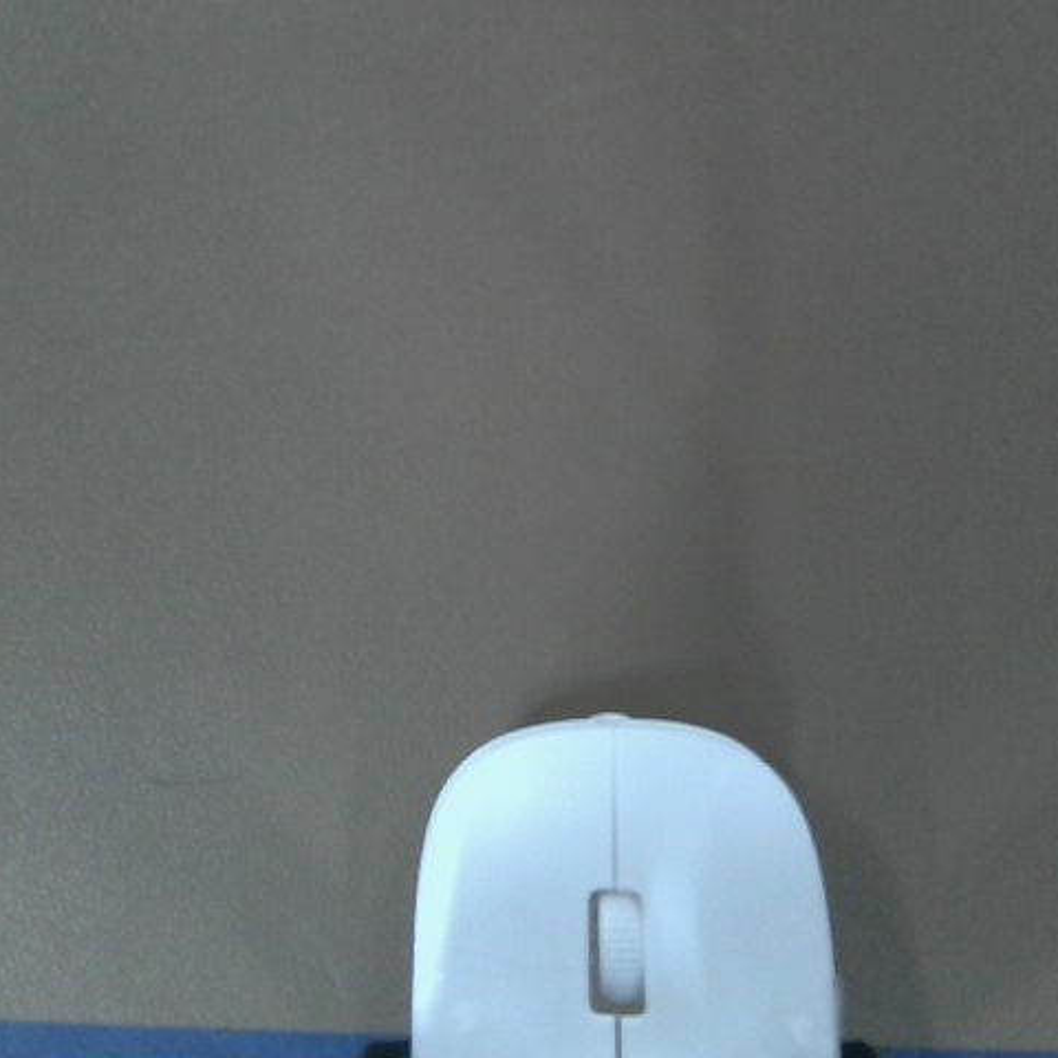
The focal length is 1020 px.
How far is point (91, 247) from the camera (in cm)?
15.5
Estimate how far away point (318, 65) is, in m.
0.150
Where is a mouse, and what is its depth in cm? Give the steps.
Position in the image: (618, 904)
Edges: (417, 886), (823, 886)
Apparent size = 823 − 417 = 406 px
Actual size ≈ 5.0 cm
Distance from the camera = focal length × actual size / apparent size = 1020 × 5.0 / 406 = 12.6 cm
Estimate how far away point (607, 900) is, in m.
0.123
